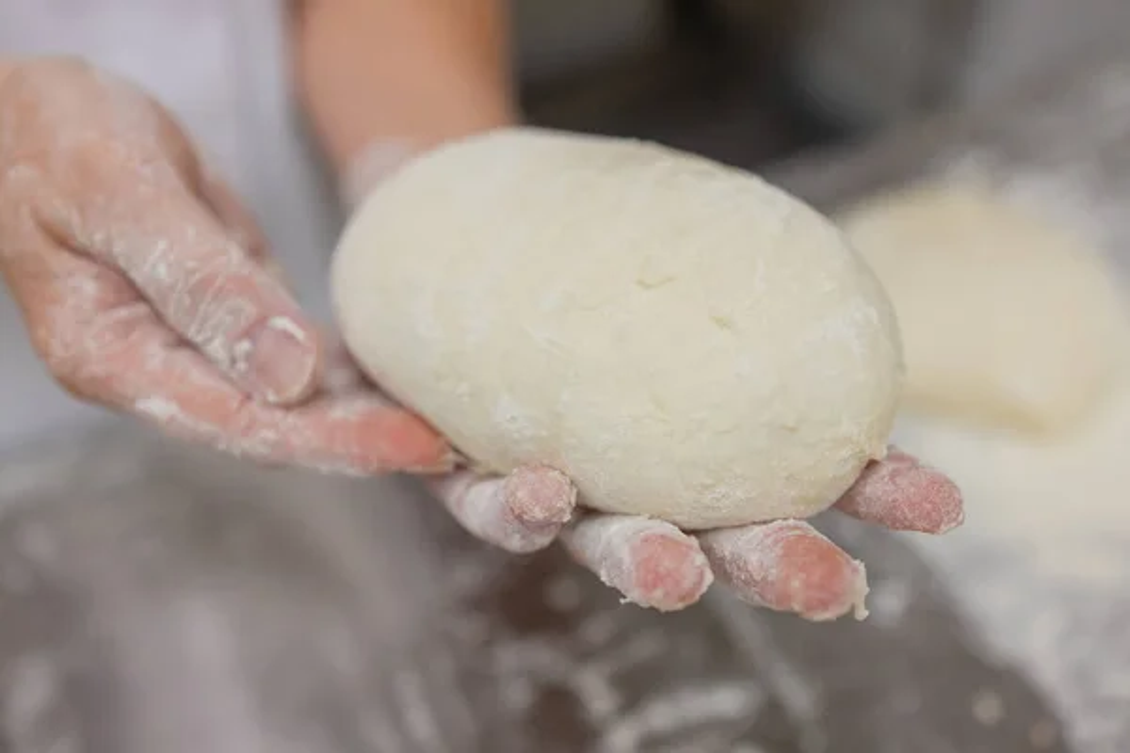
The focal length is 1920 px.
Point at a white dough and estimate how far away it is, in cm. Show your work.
Position in the image: (622, 326)
Endpoints: (345, 236), (893, 411)
Apparent span = sqrt((893 - 345)^2 + (411 - 236)^2) = 575 px
Actual span: about 15.5 cm
Depth = focal length * actual span / apparent span = 1920 * 15.5 / 575 = 51.8 cm
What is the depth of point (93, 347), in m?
0.562
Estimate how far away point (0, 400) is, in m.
0.742
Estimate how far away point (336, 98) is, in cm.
71.0
